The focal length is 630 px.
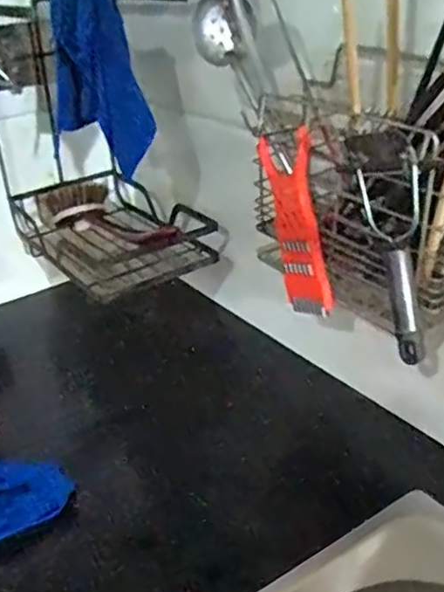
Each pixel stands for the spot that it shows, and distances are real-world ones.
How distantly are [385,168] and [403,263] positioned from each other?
65 millimetres

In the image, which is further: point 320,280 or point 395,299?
point 320,280

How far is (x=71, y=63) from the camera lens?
627 mm

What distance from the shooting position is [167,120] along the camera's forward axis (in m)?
0.823

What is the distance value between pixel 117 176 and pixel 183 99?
0.139m

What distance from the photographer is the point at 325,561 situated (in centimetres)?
45.8

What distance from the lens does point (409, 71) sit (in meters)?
0.474

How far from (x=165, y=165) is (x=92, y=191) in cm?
12.6

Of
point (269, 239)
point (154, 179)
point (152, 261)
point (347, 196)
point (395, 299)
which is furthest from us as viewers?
point (154, 179)

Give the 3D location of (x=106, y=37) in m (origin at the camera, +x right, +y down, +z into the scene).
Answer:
(-0.109, -0.241, 0.621)

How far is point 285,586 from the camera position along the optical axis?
0.439m

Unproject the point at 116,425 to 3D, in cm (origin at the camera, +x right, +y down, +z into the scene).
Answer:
(-14.0, 17.1, 81.8)

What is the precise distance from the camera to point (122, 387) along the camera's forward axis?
2.642 feet

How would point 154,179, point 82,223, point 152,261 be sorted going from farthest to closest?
point 154,179
point 82,223
point 152,261

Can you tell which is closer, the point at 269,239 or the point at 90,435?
the point at 269,239

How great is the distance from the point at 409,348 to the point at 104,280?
1.203 ft

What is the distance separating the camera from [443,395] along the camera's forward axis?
0.558m

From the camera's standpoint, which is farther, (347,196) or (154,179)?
(154,179)

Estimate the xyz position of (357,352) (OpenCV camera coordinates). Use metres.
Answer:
(0.145, 0.061, 0.680)

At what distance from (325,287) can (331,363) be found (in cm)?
20.1

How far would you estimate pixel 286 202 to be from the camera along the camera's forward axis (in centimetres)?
53.1

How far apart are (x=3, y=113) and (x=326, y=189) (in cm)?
43.9

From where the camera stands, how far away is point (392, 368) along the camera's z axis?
2.141 feet
